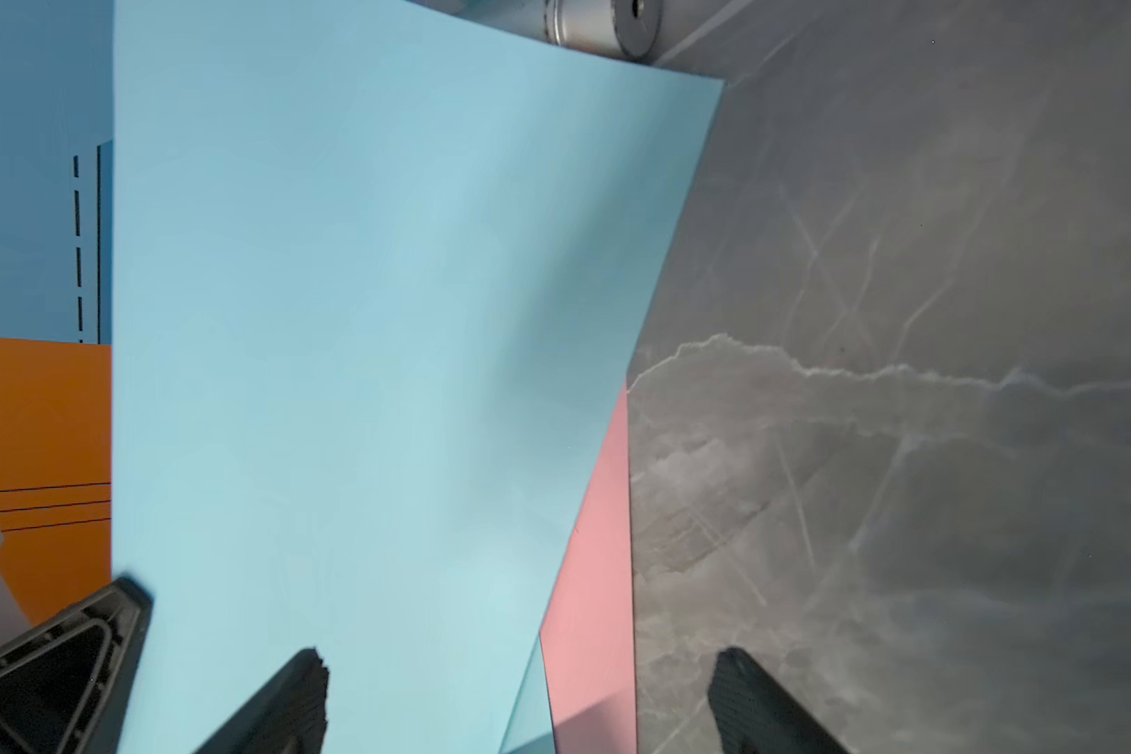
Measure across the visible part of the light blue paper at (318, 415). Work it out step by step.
Actual size ≈ 18.8 cm
Endpoints: (114, 413), (608, 420)
Size in pixels = √((608 − 114)² + (420 − 413)²) = 494 px
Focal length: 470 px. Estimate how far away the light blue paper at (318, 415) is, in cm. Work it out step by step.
Distance = focal length × actual size / size in pixels = 470 × 18.8 / 494 = 17.9 cm
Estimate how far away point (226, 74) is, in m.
0.17
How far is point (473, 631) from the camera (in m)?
0.19
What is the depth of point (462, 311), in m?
0.18
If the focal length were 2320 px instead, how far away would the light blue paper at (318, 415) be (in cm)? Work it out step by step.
Distance = focal length × actual size / size in pixels = 2320 × 18.8 / 494 = 88.3 cm
